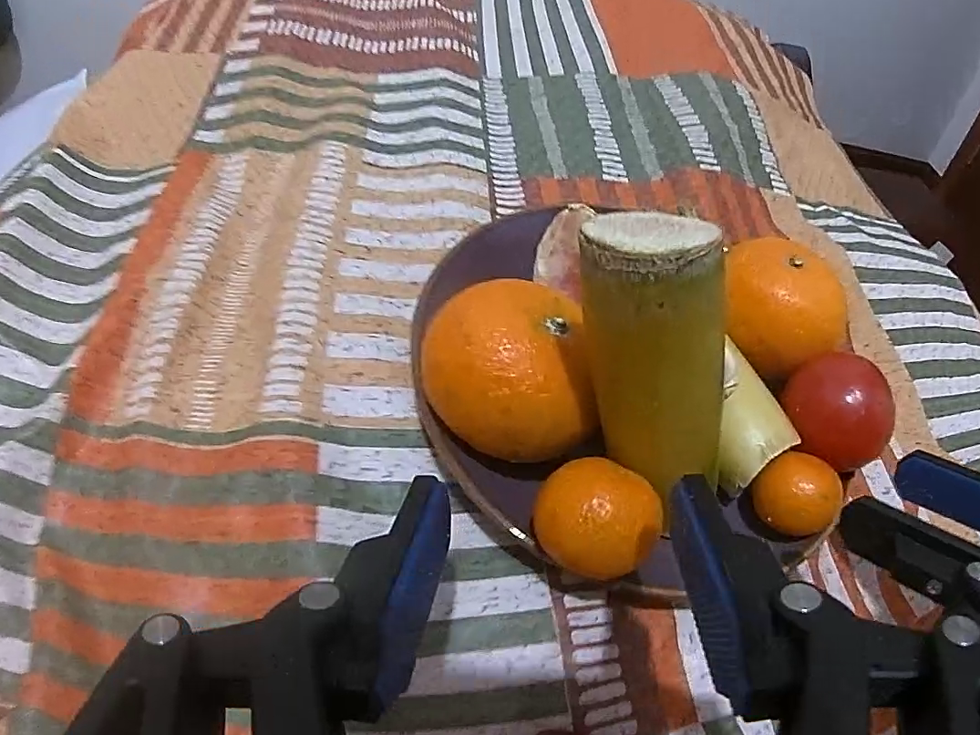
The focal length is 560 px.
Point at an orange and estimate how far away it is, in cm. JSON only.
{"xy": [503, 354], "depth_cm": 16.4}
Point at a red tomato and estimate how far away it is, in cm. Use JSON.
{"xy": [837, 398], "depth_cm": 19.3}
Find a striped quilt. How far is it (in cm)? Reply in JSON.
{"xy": [139, 390], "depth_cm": 17.1}
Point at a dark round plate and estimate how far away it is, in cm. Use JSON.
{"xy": [498, 251], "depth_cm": 24.3}
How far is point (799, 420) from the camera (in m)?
0.20
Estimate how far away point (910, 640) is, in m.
0.06
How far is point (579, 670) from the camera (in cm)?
15.6
